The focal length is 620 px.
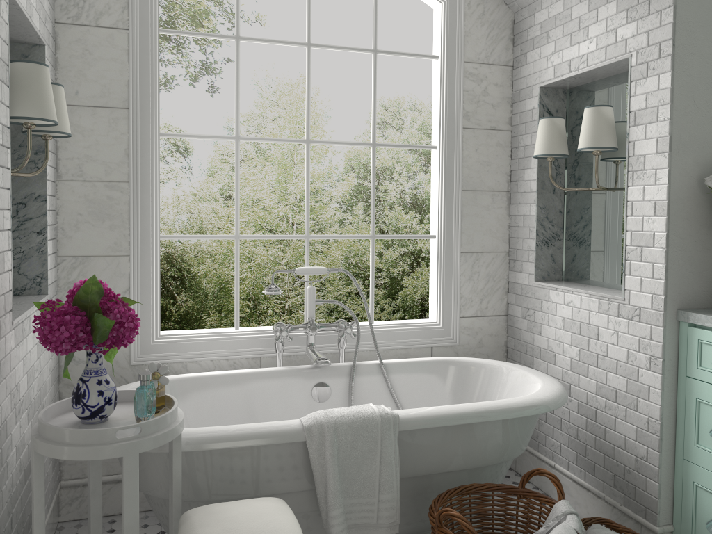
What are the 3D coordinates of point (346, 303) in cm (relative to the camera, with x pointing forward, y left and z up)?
(880, 13, -89)

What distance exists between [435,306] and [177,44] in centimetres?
590

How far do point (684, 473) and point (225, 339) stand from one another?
2213 millimetres

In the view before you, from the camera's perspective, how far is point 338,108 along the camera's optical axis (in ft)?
28.3

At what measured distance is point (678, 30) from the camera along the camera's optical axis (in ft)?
8.38

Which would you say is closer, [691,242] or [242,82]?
[691,242]

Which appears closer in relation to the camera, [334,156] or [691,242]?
[691,242]

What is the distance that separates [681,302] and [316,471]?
1679 millimetres

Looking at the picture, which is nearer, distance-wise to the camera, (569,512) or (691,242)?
(569,512)

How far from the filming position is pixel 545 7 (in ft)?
11.1

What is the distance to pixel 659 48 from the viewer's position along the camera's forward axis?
2611 millimetres

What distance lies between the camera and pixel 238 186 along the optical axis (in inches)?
128

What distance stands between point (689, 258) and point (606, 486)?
1157mm

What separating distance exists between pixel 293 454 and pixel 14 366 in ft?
3.34

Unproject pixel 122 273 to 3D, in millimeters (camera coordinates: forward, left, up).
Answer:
(3068, 1162, -162)

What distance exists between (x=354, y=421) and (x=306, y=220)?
1375mm

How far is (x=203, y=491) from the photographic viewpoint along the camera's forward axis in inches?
88.4

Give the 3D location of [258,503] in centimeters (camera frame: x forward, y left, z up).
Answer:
(199, 32, -85)

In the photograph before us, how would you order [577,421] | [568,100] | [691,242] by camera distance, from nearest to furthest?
[691,242] < [577,421] < [568,100]

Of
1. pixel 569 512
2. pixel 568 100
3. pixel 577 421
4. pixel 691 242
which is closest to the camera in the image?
pixel 569 512

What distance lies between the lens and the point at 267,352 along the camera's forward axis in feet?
10.8

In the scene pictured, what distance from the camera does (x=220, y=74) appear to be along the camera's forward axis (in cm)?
812

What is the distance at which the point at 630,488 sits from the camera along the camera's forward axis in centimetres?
278
